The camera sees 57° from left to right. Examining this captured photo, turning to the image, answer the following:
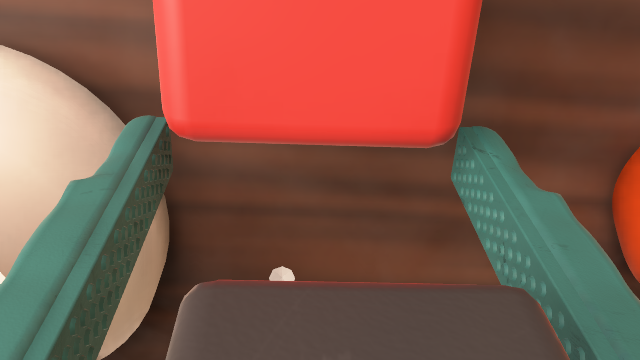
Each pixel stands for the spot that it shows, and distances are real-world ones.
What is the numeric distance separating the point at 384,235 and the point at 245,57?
145 mm

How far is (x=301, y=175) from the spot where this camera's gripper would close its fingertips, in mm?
68

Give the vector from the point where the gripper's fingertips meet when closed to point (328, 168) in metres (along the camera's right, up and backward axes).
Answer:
(0.005, -0.005, -0.066)

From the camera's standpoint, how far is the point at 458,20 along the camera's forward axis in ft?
0.39

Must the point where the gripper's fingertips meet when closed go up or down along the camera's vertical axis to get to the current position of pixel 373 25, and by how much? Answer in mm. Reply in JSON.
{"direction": "up", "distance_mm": 22}

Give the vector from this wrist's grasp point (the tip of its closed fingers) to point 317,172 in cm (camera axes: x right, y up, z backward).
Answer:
(0.0, -0.6, -6.7)

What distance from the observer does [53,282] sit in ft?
0.32

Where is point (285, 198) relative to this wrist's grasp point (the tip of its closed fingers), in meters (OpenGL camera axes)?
(-0.013, -0.017, -0.072)

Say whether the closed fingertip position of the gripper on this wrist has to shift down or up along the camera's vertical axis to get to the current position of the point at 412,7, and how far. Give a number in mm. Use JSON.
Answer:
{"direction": "up", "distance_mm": 26}

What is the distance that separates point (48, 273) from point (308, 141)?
0.06 meters

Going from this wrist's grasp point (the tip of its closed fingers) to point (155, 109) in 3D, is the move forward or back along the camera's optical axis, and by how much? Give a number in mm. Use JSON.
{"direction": "forward", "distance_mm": 52}

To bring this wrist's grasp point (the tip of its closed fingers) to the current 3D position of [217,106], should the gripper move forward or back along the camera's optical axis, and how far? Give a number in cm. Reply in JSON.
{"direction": "back", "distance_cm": 4.1}

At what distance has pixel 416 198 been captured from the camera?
0.795ft

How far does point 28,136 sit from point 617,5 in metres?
0.21

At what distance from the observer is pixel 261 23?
11.9cm

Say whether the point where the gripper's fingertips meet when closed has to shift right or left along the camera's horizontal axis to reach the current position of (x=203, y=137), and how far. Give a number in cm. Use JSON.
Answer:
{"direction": "left", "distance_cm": 2.5}

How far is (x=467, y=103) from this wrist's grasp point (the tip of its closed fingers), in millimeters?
82

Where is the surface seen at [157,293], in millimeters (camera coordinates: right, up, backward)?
(-73, -51, -262)

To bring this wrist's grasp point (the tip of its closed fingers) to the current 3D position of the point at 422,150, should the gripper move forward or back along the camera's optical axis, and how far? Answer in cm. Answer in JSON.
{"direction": "forward", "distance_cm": 6.3}

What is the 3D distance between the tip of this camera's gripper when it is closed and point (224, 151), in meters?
0.07
